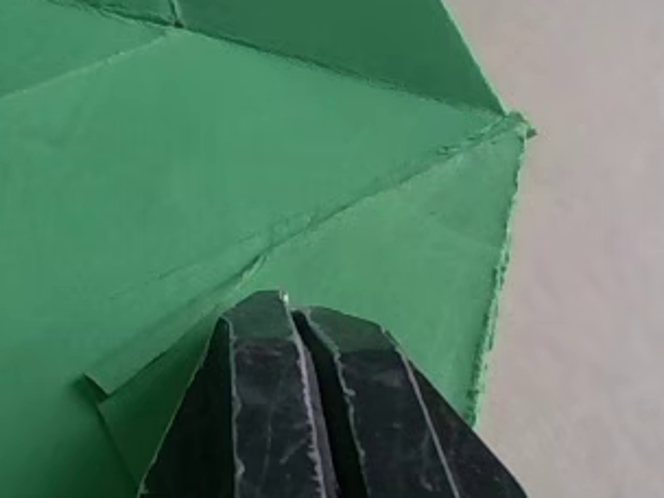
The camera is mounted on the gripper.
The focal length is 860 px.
- Determine the distance from the surface at (647, 282) to the surface at (234, 481). No need to be exact. Answer in a sentence.
- The distance is about 7 centimetres.
- Camera-to-surface at (62, 245) range? No need to be exact. Answer in a sentence.
- It's 11 centimetres away.
- is the camera less than 5 centimetres away from the surface at (577, 324)
- No
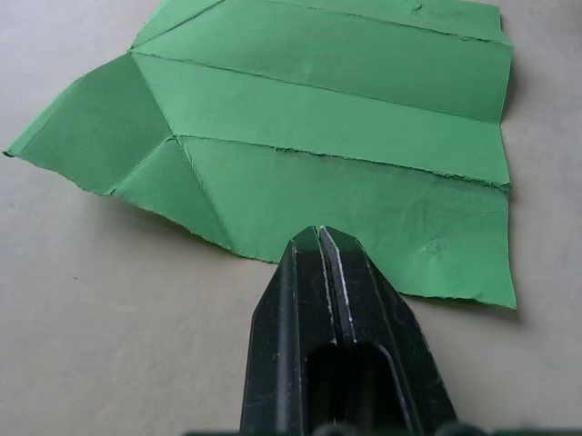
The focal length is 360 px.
- Determine the distance from the surface at (394, 250) to the surface at (187, 287). No need to be exact. Answer in a sentence.
- The distance is about 6 centimetres.
- Camera-to-surface at (394, 250) range? No need to be exact. Answer in a sentence.
- It's 10 centimetres away.
- is the camera less than 22 centimetres away from the surface at (70, 309)
- Yes
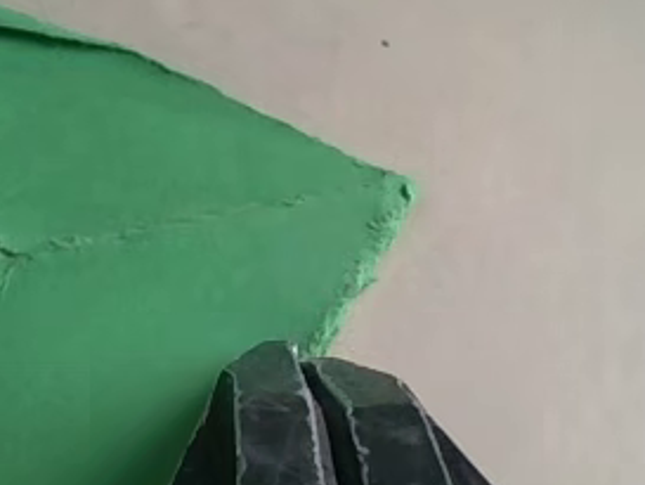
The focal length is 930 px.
- Determine the distance from the surface at (171, 112) to the surface at (450, 162). No need to be exact. Answer in a sentence.
- The distance is about 4 centimetres.
- Camera-to-surface at (8, 443) range? No need to be exact. Answer in a sentence.
- It's 10 centimetres away.
- is the camera less than 15 centimetres away from the surface at (3, 344)
- Yes
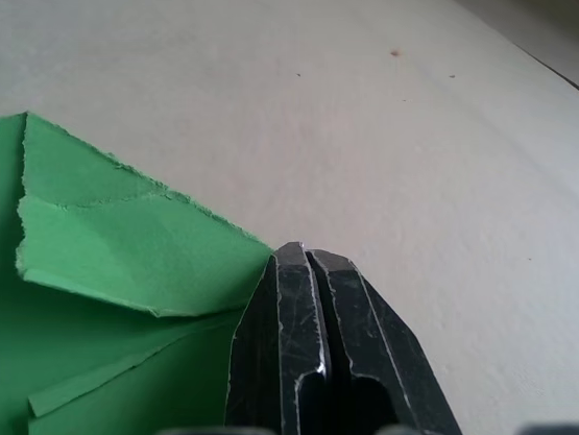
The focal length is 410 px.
- Determine the distance from the surface at (88, 373) to the surface at (171, 111). No need to be exact. Answer in a sentence.
- The distance is about 8 centimetres.
- Camera-to-surface at (399, 359) range? No need to be exact. Answer in a sentence.
- It's 6 centimetres away.
- is the camera less than 8 centimetres away from the surface at (171, 111)
- No
